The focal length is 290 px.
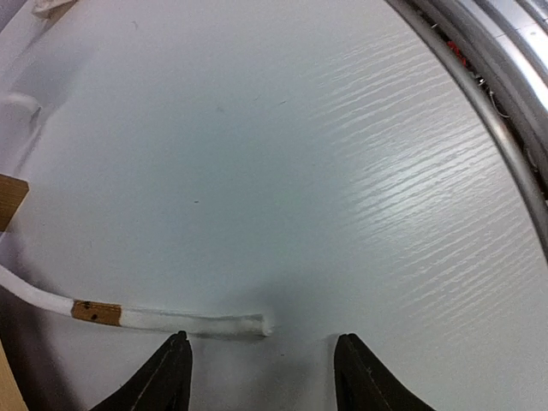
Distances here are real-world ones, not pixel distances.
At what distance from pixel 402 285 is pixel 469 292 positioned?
1.20 inches

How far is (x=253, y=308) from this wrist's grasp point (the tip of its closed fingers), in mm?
28

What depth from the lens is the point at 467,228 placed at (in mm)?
100

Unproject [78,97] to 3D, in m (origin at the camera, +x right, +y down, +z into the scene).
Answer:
(-0.145, -0.080, 0.184)

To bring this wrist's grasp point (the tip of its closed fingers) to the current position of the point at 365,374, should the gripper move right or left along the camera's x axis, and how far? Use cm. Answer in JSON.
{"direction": "right", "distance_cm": 2.7}

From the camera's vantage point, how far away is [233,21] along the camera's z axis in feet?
0.500

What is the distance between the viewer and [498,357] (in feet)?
0.279

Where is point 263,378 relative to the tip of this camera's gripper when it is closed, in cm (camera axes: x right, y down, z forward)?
(-0.1, 2.6, 2.0)

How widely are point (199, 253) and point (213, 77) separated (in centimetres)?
9.3

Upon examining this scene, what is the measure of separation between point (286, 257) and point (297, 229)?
0.012m

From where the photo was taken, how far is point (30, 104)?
19.9cm

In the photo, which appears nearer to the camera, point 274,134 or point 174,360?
point 174,360

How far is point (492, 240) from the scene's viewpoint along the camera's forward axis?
0.316ft

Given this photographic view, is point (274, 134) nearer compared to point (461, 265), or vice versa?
point (461, 265)

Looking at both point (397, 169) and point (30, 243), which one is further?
point (30, 243)

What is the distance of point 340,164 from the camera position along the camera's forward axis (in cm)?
12.0

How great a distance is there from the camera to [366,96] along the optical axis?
122 mm

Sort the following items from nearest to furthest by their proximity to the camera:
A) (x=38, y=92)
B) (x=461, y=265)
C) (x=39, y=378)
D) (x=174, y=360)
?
(x=174, y=360) → (x=461, y=265) → (x=39, y=378) → (x=38, y=92)

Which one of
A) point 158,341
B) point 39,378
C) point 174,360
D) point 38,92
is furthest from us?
point 38,92

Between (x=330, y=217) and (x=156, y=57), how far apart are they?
5.77 inches

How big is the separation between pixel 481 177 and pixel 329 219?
0.071 m

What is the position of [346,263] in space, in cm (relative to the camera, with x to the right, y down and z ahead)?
(3.2, 2.5, 11.3)

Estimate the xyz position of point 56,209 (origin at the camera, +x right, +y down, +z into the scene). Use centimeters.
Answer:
(-14.7, 0.6, 16.9)

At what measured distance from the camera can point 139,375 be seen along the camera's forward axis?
0.064 m

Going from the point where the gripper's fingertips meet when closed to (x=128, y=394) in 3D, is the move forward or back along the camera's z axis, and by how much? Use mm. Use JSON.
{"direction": "back", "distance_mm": 37}

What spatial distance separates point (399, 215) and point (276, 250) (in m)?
0.053

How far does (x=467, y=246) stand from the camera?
0.326 ft
